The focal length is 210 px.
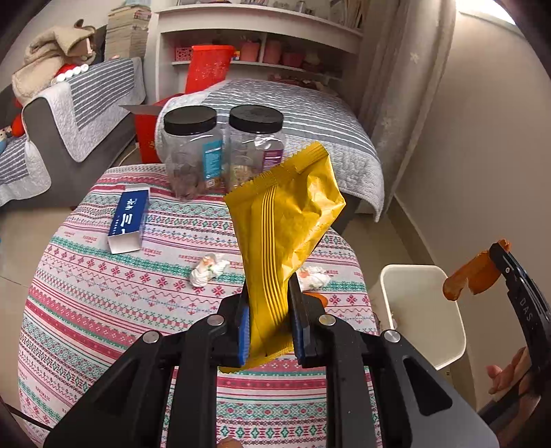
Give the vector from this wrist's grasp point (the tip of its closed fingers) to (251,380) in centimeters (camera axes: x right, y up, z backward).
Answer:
(-2.4, -15.0, -7.7)

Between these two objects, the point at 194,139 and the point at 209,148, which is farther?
the point at 209,148

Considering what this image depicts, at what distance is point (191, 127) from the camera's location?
279 mm

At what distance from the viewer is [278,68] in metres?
1.015

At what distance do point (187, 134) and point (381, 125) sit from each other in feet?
1.832

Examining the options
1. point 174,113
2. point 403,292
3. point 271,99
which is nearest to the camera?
point 174,113

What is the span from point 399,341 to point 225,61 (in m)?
0.960

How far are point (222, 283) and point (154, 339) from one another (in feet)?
0.762

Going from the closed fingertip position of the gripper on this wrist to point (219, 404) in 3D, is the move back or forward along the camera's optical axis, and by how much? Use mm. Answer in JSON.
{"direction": "forward", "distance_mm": 50}

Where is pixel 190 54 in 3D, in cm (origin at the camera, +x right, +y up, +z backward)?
(-43.4, 92.7, -79.1)

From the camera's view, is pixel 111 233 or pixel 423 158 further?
pixel 423 158

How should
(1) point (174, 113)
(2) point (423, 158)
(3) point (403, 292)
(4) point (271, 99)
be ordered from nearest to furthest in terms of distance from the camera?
(1) point (174, 113), (3) point (403, 292), (4) point (271, 99), (2) point (423, 158)

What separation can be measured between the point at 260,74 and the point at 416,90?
3.100ft

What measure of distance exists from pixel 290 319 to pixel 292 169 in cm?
7.3

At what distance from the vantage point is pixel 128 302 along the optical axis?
238mm

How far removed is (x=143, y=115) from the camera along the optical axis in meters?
0.620

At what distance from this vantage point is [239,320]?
8.0 cm

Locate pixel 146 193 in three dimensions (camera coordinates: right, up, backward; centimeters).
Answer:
(-21.8, 6.0, -32.2)

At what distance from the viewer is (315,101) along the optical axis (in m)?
0.602

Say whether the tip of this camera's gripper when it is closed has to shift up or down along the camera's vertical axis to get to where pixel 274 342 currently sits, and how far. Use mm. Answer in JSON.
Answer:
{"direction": "down", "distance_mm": 19}

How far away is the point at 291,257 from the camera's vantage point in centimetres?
9.6

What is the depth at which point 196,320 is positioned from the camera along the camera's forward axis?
248 millimetres

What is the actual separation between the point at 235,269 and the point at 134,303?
0.533ft

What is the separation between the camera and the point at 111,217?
319 mm

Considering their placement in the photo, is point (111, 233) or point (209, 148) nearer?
point (111, 233)

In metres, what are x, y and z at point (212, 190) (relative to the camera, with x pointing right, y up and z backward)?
(-0.114, 0.072, -0.398)

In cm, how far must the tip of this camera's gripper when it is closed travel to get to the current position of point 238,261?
19.6
